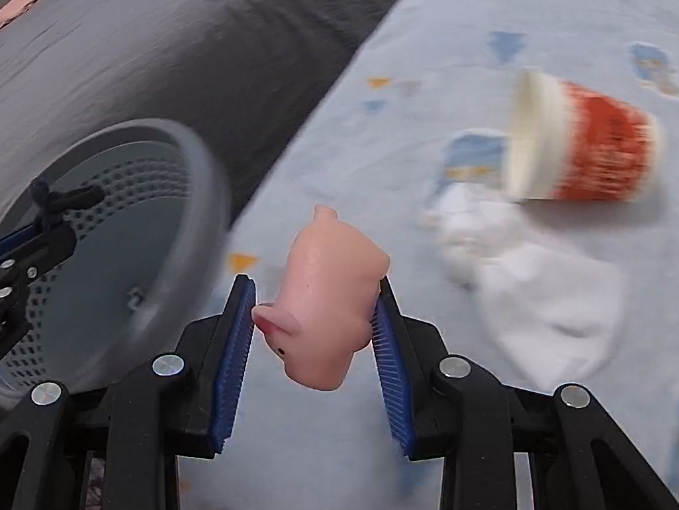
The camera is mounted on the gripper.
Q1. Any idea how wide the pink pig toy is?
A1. ~2.8 centimeters

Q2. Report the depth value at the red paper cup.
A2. ~16.0 centimeters

